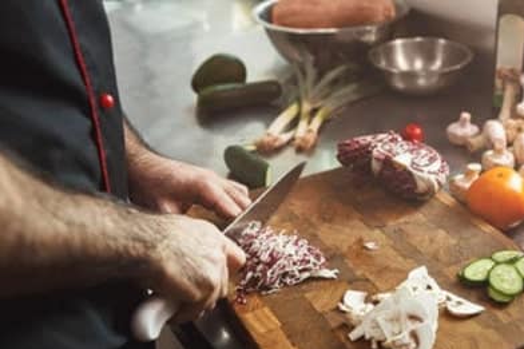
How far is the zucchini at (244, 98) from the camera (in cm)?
158.5
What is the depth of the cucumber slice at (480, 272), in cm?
91.8
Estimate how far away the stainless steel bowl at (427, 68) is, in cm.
160.8
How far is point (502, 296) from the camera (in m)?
0.874
